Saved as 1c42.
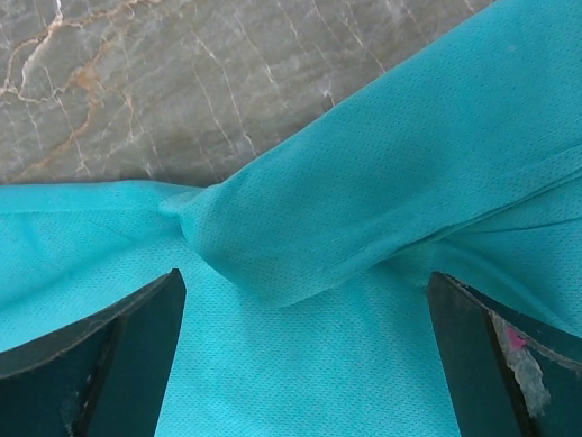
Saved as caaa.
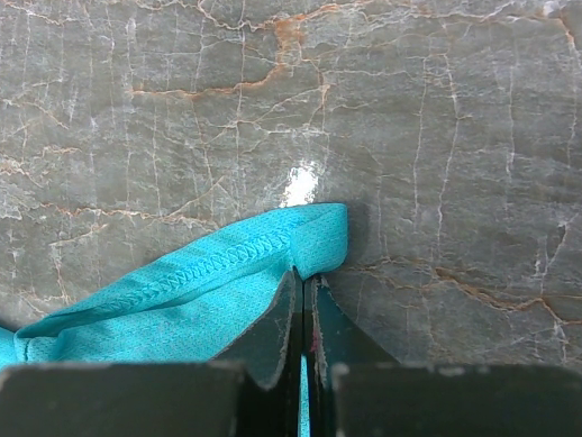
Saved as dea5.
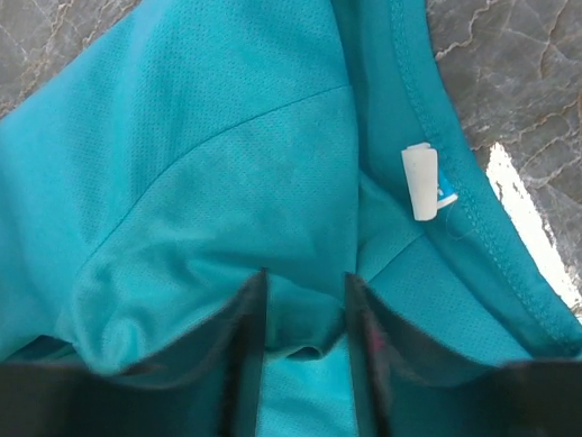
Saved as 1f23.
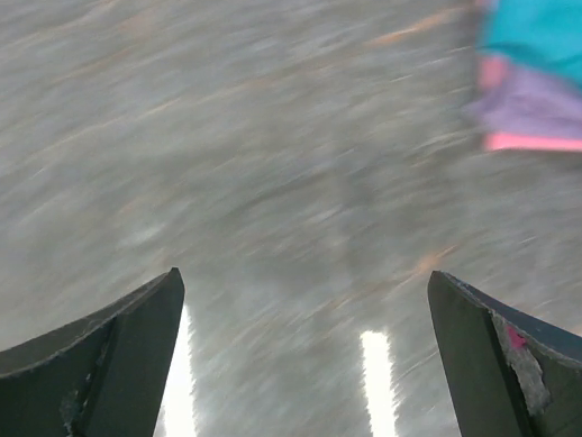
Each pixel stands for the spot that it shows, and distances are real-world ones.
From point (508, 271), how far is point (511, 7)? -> 17.3 centimetres
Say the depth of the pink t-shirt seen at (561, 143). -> 28.9 centimetres
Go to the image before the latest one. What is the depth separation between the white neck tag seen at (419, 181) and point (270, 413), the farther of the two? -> 4.5 centimetres
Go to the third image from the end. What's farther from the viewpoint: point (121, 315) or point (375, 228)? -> Point (121, 315)
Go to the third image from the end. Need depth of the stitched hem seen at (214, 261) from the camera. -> 16.3 centimetres
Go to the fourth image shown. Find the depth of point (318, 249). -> 31.3 centimetres
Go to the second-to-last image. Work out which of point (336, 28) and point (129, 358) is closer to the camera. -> Point (336, 28)
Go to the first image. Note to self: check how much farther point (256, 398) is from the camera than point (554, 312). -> 3.9 centimetres
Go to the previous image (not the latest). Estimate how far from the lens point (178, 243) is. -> 18.7 centimetres
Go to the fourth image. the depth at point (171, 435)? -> 30.7 centimetres
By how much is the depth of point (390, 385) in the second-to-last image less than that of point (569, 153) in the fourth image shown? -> 24.2 centimetres
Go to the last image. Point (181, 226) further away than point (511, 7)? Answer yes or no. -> Yes
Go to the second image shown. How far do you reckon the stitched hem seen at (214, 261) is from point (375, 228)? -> 6.1 centimetres
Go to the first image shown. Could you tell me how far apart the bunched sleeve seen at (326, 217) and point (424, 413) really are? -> 8.2 centimetres
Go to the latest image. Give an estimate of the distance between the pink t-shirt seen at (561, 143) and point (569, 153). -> 2.3 centimetres
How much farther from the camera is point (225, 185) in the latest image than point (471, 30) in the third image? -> 16.9 centimetres
